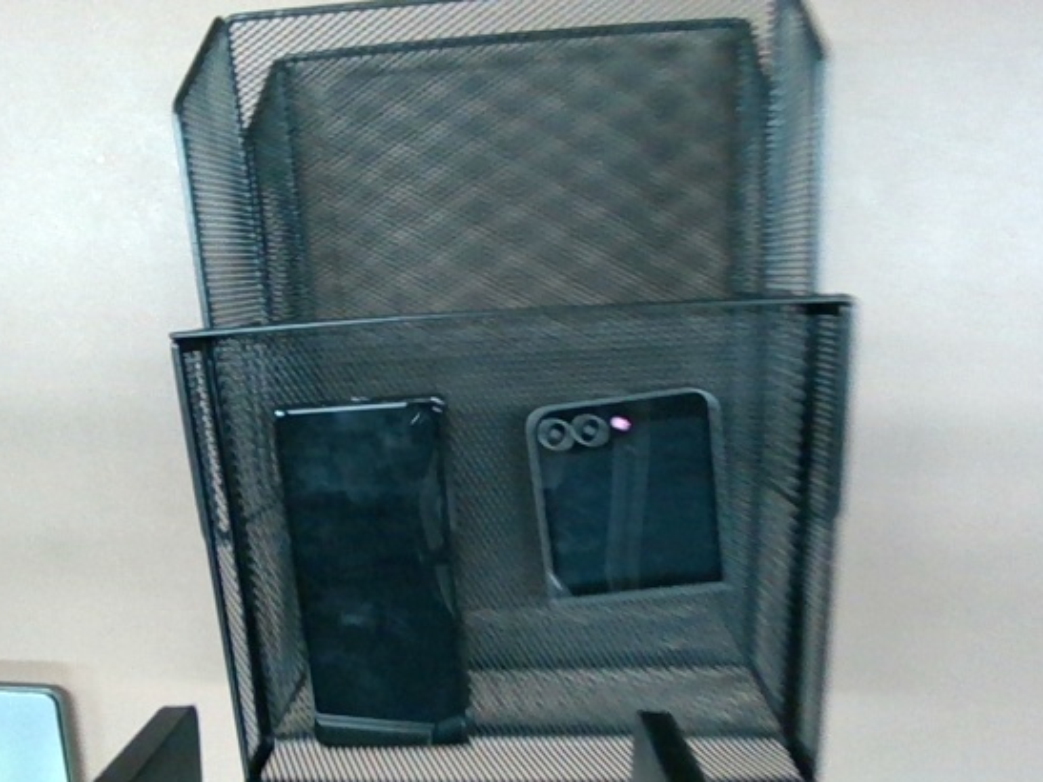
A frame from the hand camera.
From where the picture was taken, the phone at <363, 466> is about 12 inches away.
